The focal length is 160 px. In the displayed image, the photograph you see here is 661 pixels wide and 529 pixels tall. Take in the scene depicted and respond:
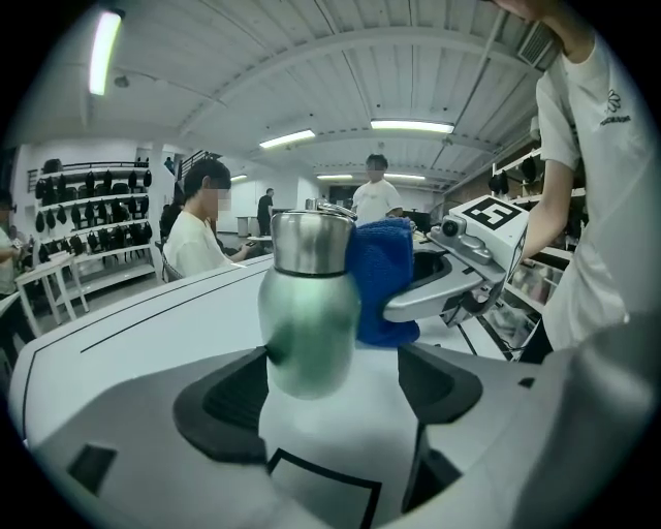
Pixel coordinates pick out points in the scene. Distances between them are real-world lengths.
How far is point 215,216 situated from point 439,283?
0.809m

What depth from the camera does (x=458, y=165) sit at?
2825 mm

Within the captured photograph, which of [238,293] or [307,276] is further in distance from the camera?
[238,293]

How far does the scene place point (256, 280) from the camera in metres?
0.326

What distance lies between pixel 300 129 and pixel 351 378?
12.117ft

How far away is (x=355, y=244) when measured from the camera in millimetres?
104

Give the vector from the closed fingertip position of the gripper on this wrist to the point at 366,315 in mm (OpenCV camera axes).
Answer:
(20, -14, 13)

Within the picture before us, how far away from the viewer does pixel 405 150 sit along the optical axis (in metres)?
2.808

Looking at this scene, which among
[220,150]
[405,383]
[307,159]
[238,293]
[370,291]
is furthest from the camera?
[307,159]

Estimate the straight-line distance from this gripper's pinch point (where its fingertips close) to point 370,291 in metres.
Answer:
0.041

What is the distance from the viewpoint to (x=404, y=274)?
0.354 feet

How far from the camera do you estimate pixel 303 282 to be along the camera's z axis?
0.084m

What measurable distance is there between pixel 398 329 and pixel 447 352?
0.068 meters

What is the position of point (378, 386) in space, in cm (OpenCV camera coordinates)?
(4.2, 10.8, 11.8)

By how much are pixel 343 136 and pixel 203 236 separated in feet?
10.761

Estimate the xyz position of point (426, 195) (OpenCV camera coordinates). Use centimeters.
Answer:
(324.4, -249.1, 460.8)

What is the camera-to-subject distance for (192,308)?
19.1cm

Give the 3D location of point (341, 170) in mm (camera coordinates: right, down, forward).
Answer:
(292, -3012, 4364)

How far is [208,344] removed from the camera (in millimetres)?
138

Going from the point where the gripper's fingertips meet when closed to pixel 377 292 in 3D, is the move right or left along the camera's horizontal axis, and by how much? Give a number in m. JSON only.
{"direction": "right", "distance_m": 0.027}

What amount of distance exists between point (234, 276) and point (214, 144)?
4.262m

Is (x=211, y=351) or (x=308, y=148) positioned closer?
(x=211, y=351)

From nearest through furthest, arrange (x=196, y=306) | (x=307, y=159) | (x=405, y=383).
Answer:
1. (x=405, y=383)
2. (x=196, y=306)
3. (x=307, y=159)

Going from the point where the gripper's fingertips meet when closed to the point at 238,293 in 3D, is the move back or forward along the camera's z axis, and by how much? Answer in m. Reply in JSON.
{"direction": "forward", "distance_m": 0.148}

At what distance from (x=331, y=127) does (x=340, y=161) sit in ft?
5.444

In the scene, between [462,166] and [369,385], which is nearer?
[369,385]

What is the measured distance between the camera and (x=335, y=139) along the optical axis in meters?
2.596
